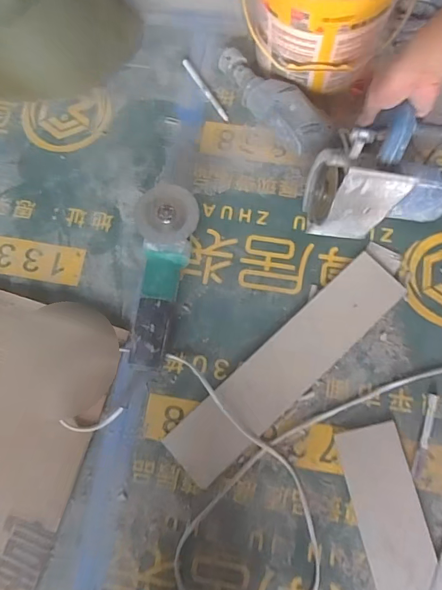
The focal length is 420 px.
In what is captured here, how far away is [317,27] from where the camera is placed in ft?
2.01

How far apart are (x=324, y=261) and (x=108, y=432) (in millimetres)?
438

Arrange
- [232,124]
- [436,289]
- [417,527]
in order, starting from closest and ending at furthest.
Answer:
[417,527], [436,289], [232,124]

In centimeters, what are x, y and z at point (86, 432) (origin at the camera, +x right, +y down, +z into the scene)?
(-20.6, 21.0, 64.3)

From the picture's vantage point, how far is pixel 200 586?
585mm

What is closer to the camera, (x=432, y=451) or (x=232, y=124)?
(x=432, y=451)

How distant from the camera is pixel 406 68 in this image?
472 millimetres

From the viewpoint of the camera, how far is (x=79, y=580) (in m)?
0.60

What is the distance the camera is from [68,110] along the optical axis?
2.556 ft

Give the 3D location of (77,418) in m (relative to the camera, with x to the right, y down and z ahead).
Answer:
(-0.220, 0.189, 0.645)

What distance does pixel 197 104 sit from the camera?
0.76 m

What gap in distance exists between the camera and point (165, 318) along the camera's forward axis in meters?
0.63

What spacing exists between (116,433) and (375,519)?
398mm

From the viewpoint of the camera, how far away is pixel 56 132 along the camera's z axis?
77.1 cm

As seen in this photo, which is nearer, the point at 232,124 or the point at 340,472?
the point at 340,472

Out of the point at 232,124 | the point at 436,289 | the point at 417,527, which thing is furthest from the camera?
the point at 232,124

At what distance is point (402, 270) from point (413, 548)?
406 mm

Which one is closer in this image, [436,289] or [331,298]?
[436,289]

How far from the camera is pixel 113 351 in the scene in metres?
0.67

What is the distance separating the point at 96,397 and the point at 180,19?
72.4 centimetres

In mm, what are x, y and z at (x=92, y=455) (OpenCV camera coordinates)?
(-195, 243, 636)

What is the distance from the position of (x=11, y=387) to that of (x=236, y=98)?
627mm

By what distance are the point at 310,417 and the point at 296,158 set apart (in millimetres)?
434
